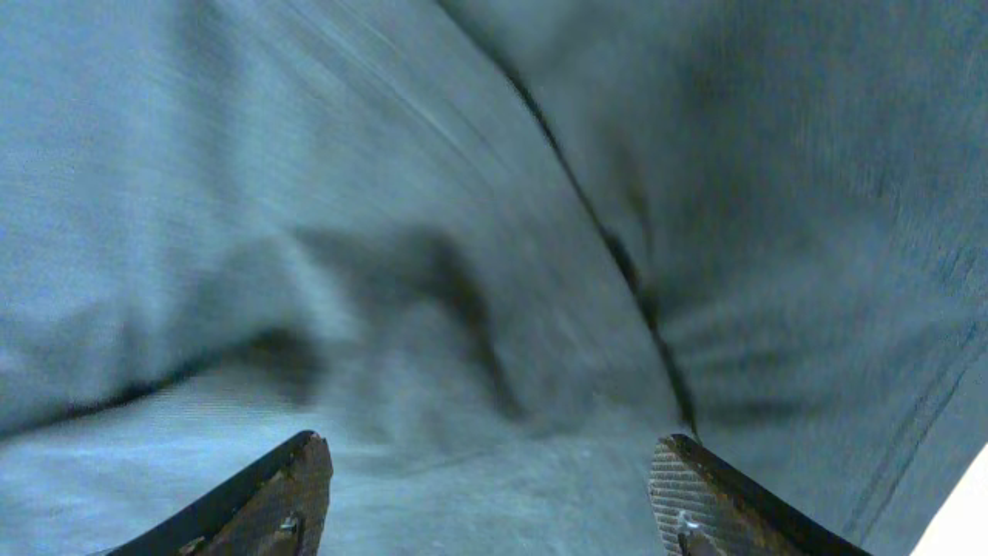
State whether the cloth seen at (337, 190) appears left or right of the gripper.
left

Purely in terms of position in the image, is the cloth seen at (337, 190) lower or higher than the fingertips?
higher

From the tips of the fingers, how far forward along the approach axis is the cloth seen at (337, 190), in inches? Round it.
3 inches

